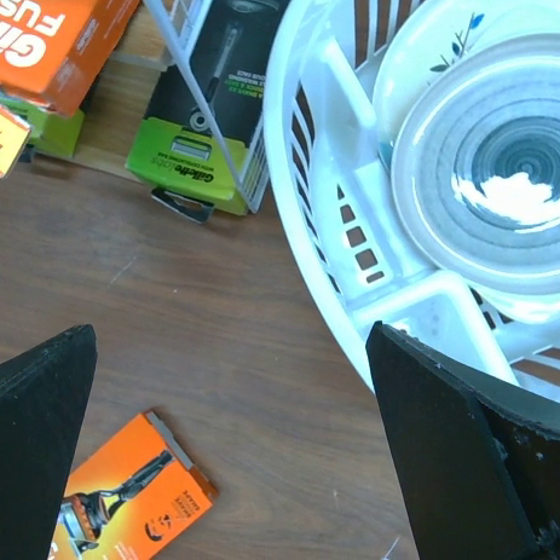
If this image were split down the middle into two tiles, which tile would hold the part of the box seen at column 140, row 492, left or right?
left

Turn this picture through a half turn: is the orange pack seen at column 38, row 39 then on the right or left of it?
right

What sign is the box seen at column 140, row 492's horizontal offset from centre if leftward counts as positive, negative or positive?
positive

If the gripper needs to reach the orange pack seen at column 38, row 39, does it go right or left from the camera's viewpoint?
left

